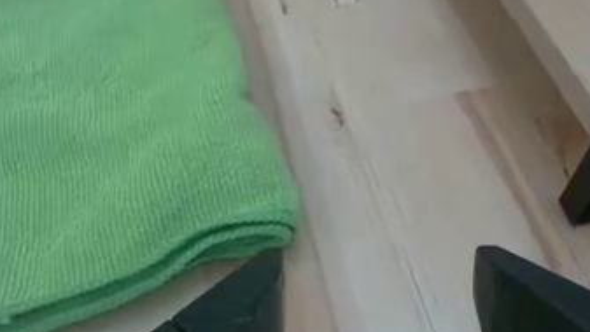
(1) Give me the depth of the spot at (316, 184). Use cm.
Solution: 22.1 centimeters
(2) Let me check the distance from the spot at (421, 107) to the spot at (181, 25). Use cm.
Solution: 11.1 centimeters
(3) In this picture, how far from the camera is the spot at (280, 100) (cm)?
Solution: 24.8 centimeters
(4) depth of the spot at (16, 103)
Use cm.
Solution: 23.3 centimeters
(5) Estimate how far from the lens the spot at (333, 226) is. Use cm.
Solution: 21.0 centimeters
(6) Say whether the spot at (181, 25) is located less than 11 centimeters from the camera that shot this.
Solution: No
